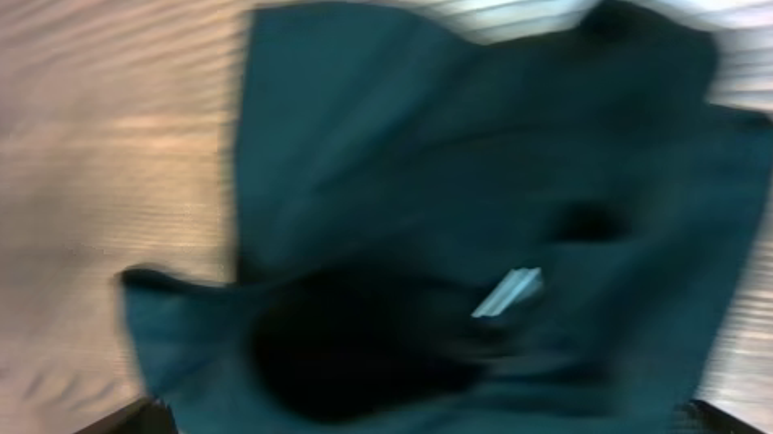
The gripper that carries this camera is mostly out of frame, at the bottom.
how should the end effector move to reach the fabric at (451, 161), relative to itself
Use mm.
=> 13 to the right, 5 up, 150 forward
